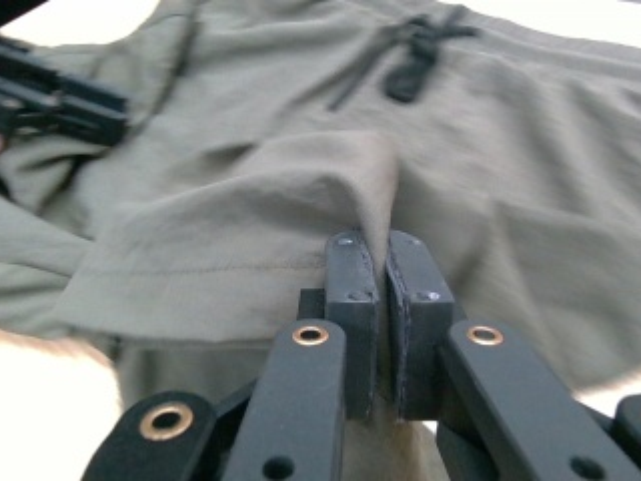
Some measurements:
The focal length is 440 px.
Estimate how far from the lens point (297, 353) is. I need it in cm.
About 7.1 cm from the camera.
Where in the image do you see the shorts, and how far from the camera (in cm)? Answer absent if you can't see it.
(513, 151), 24.2 cm
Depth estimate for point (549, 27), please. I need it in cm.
Around 30.4 cm.
